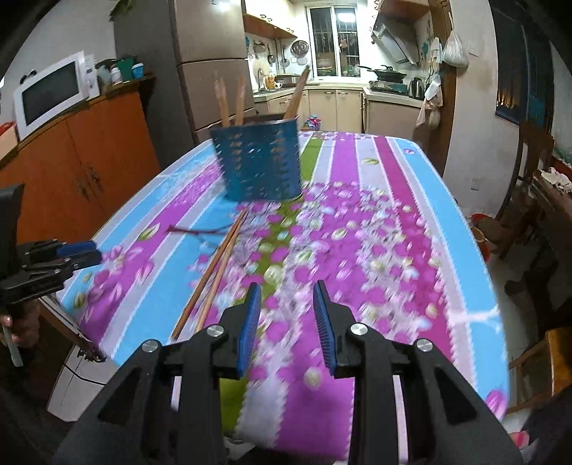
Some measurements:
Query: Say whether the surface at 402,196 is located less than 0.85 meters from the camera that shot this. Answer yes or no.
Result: Yes
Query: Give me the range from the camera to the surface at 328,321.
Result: About 0.083 meters
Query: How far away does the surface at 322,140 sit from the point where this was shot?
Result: About 0.618 meters
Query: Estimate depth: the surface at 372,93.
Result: About 1.379 meters
